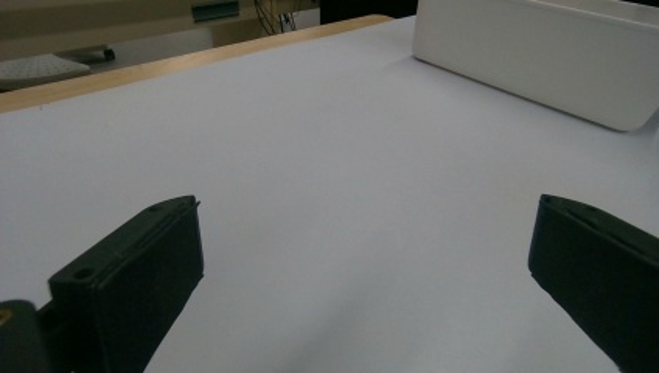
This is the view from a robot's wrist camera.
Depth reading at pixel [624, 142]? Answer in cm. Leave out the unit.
31.8
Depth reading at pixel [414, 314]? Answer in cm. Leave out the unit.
17.1
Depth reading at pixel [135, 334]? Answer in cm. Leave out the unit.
6.6
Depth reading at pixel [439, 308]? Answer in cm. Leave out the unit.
17.5
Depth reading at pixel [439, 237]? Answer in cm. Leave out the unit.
21.3
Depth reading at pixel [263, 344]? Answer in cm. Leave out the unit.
15.5
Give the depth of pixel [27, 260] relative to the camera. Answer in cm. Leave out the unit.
18.1
